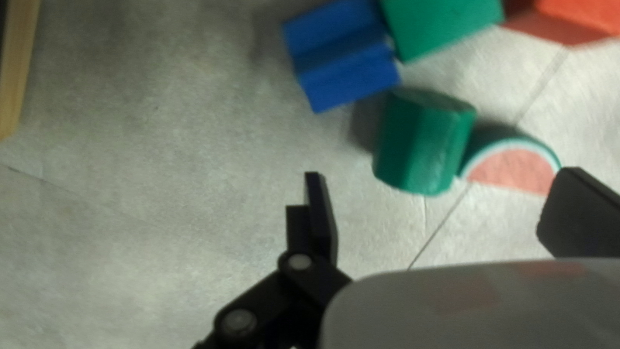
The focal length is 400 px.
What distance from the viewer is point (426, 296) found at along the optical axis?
77mm

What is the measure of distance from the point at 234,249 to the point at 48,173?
119 mm

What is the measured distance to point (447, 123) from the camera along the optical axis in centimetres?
17.2

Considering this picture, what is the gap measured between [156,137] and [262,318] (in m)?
0.154

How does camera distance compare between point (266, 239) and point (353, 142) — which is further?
point (266, 239)

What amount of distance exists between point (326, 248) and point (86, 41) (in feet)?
0.563

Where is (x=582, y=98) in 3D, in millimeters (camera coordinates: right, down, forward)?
(136, -38, 205)

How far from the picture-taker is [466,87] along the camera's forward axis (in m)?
0.204

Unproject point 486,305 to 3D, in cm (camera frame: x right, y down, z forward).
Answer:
(3.3, 2.4, 7.5)

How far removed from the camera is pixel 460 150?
7.18 inches

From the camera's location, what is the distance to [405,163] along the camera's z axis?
0.181m

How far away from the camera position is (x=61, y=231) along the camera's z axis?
24.5 cm

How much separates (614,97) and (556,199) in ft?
0.311

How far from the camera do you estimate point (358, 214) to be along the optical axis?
0.235 meters

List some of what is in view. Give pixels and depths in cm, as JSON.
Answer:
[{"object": "melon slice", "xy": [516, 166], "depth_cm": 19.7}, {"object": "green cylinder", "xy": [423, 143], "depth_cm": 17.6}, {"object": "blue block", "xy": [342, 51], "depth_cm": 16.2}]

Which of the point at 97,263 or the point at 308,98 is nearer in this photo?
the point at 308,98

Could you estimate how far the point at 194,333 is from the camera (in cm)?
27.8

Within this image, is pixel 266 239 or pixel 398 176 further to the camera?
pixel 266 239
